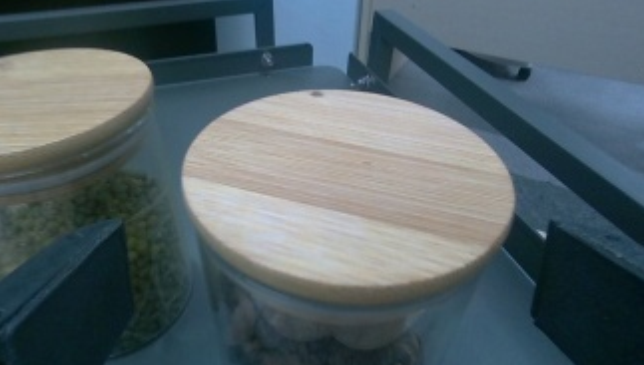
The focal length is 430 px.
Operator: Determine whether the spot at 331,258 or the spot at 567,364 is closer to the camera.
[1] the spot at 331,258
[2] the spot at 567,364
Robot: 1
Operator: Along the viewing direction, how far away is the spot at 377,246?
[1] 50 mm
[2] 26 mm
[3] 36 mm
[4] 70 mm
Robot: 4
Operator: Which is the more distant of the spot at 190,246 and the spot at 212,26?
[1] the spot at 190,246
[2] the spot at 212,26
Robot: 2
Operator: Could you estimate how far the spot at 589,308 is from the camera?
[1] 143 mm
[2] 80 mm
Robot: 2
